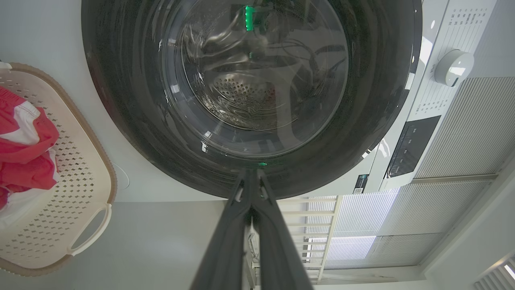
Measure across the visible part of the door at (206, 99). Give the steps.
Actual size ~ 51.9 cm
Opposite edges: (100, 99), (402, 99)
Size in pixels = 402 - 100 = 302 px
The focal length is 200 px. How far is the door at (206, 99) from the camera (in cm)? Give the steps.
Depth = focal length * actual size / size in pixels = 200 * 51.9 / 302 = 34.4 cm
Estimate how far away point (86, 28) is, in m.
0.295
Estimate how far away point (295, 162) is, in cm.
40.6
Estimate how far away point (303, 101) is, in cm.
39.8
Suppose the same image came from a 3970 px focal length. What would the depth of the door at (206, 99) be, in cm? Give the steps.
Depth = focal length * actual size / size in pixels = 3970 * 51.9 / 302 = 682.3 cm
